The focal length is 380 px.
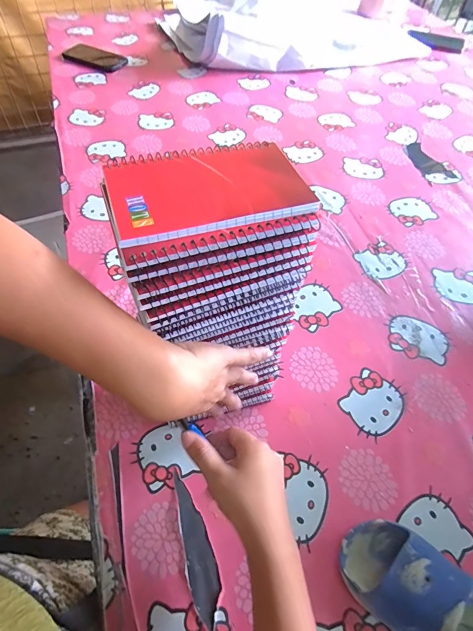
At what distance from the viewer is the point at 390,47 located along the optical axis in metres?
1.186

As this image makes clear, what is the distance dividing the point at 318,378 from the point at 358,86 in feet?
2.829

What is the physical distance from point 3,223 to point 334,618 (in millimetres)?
433

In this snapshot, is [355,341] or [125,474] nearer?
[125,474]

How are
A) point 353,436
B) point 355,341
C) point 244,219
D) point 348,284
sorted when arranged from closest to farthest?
1. point 244,219
2. point 353,436
3. point 355,341
4. point 348,284

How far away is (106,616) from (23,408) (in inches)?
46.43

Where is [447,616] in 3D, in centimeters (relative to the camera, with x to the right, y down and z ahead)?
(17.4, 25.0, 30.8)

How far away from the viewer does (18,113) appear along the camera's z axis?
1.427m

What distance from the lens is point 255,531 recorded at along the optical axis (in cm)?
28.7

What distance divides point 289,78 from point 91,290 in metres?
1.001

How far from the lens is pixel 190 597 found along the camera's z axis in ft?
1.136

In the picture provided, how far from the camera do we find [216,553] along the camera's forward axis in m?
0.373

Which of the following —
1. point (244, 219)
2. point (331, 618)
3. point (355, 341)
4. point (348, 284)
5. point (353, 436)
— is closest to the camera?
point (244, 219)

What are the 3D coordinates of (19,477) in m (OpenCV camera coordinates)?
(-0.727, 0.544, 1.199)

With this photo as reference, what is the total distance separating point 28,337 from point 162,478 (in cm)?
25.0

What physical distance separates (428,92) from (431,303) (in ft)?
2.325

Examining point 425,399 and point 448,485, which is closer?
point 448,485

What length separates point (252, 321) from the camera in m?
0.332

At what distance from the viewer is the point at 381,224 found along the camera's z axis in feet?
2.291

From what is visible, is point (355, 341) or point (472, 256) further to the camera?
point (472, 256)

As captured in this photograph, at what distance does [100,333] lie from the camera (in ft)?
0.786

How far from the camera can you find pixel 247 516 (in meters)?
0.294

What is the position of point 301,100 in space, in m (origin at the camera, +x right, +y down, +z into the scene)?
(0.155, -0.518, 0.964)
